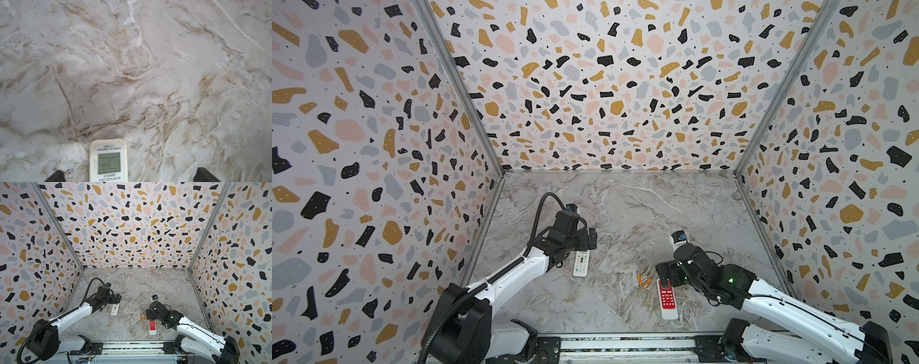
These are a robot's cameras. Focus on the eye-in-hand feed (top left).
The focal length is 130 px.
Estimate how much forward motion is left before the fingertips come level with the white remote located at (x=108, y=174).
5.5 cm
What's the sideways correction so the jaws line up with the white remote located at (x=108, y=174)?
2.6 cm left
